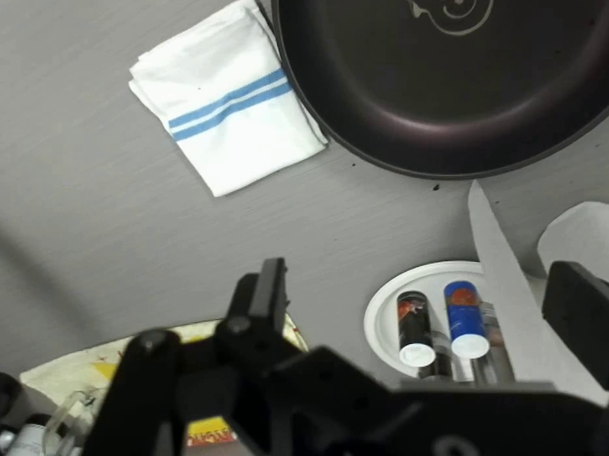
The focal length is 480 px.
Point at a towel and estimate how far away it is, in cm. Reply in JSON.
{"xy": [208, 82], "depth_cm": 48.5}
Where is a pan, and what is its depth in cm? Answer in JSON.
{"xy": [455, 79], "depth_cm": 45.2}
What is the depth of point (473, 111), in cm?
46.6
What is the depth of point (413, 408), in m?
0.082
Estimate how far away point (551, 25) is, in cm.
41.6
